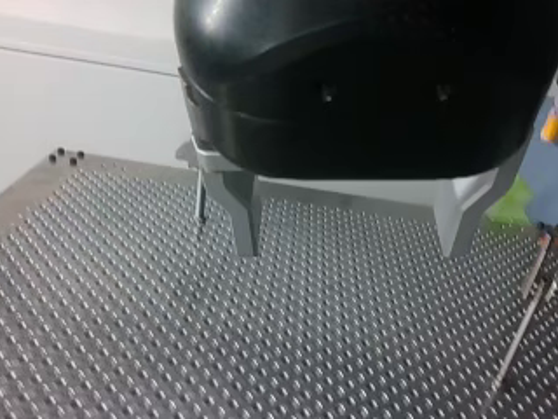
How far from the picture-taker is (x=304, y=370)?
18.99 inches

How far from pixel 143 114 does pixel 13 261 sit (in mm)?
772

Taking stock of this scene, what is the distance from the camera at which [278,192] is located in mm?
820

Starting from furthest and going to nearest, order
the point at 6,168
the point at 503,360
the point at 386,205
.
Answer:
the point at 6,168, the point at 386,205, the point at 503,360

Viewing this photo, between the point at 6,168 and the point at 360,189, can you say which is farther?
the point at 6,168

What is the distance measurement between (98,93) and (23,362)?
0.944 metres

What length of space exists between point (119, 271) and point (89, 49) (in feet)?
2.829

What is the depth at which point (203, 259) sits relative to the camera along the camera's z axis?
2.063ft

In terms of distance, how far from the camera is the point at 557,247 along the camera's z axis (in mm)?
789

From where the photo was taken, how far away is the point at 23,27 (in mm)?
1359

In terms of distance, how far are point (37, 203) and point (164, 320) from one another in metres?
0.282

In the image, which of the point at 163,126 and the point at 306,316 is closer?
the point at 306,316

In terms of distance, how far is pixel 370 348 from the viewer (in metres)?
0.522

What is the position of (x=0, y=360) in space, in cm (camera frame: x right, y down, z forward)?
(-23.0, 12.5, 45.0)

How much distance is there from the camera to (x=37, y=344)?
472mm

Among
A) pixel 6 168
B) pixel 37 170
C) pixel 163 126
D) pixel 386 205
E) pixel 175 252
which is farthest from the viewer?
pixel 6 168

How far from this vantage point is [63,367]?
1.482ft

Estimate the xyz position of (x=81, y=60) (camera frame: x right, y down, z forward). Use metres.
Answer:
(-0.448, -0.338, 1.250)

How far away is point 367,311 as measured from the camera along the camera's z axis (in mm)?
576

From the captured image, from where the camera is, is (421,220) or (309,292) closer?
(309,292)

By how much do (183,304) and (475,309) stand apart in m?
0.333

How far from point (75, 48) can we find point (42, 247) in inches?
31.63

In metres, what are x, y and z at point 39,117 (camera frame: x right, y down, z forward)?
(-0.575, -0.219, 1.324)
